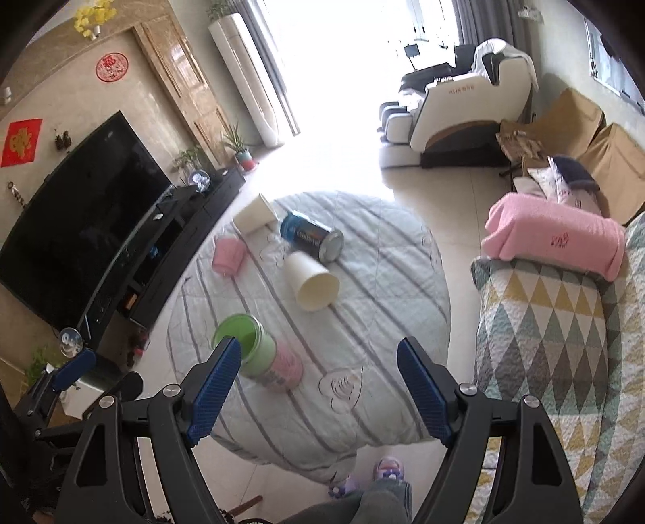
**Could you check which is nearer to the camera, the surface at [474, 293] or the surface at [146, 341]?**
The surface at [474, 293]

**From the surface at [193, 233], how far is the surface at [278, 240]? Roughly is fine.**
1517 mm

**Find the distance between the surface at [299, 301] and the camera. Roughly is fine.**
371 mm

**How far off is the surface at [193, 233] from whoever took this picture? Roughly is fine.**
1734 mm

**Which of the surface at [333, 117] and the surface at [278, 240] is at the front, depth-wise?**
The surface at [278, 240]

